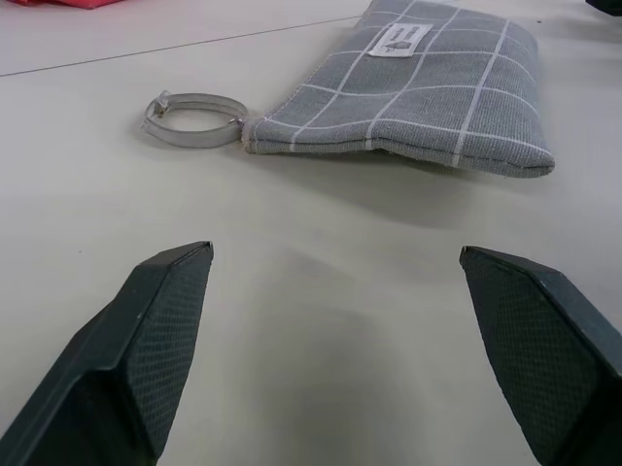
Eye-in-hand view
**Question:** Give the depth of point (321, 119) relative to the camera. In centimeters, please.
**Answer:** 17.9

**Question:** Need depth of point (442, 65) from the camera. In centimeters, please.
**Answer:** 19.9

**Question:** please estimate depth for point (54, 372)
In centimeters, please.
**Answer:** 5.5

